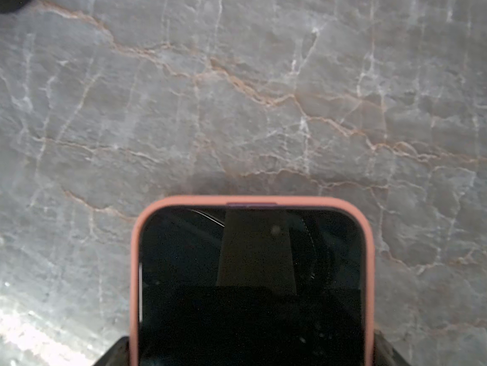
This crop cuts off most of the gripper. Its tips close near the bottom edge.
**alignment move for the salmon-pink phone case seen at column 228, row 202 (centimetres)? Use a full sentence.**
To point right at the salmon-pink phone case seen at column 228, row 202, I need to shift 0.5 centimeters to the left and 4.4 centimeters up.

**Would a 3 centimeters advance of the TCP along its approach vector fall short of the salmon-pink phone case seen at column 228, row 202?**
No.

